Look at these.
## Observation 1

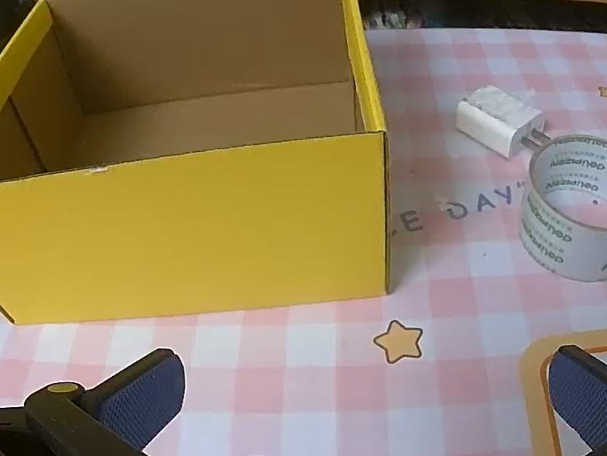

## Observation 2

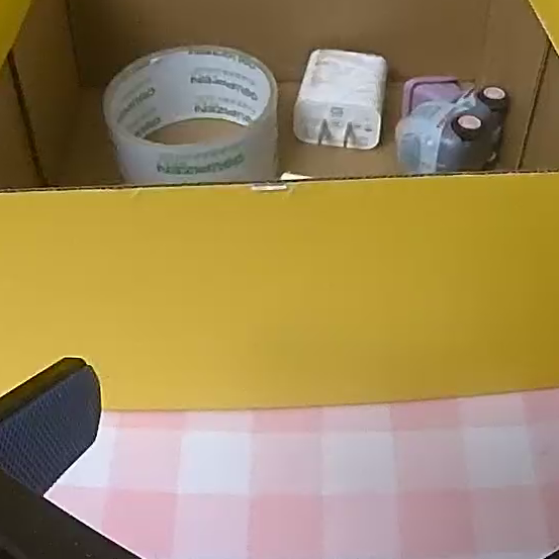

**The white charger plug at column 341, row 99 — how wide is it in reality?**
~43 millimeters.

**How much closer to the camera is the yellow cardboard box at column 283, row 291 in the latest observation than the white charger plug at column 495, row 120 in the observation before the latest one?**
148 millimeters.

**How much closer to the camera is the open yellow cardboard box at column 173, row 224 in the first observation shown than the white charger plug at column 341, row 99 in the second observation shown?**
120 millimeters.

